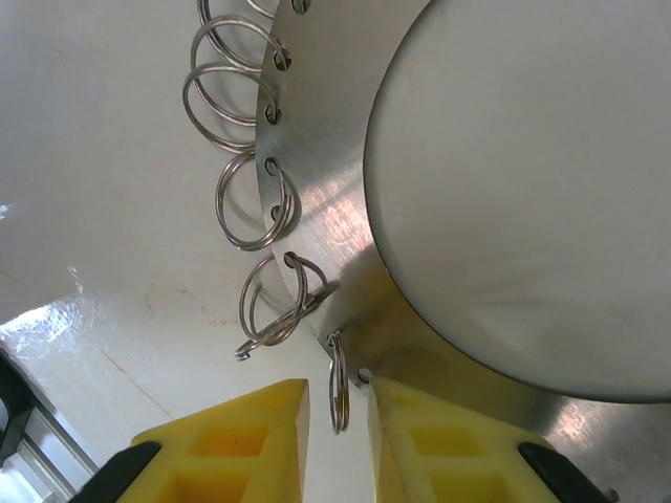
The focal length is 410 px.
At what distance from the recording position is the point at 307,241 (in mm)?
102

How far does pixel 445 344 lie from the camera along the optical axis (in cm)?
9.4

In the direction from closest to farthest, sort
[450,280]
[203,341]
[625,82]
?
[625,82] → [450,280] → [203,341]

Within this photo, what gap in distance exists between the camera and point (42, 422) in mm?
188

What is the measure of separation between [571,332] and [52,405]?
8.00 inches

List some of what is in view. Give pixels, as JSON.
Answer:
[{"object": "keyring", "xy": [305, 290]}]

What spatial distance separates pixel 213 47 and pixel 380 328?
79 mm

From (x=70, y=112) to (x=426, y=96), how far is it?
0.356ft

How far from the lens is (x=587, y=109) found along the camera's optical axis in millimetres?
71

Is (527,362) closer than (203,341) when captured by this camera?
Yes

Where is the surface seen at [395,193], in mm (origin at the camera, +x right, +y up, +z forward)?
(14, 13, 90)

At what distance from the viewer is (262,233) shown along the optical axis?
0.107m

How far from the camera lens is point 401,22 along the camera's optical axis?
0.262 ft

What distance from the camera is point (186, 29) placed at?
10.0 cm

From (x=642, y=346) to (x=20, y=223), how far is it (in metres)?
0.192

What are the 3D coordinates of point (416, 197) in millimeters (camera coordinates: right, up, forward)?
(18, 12, 88)

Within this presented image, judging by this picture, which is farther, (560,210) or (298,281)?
(298,281)

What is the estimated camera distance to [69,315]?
0.154 meters
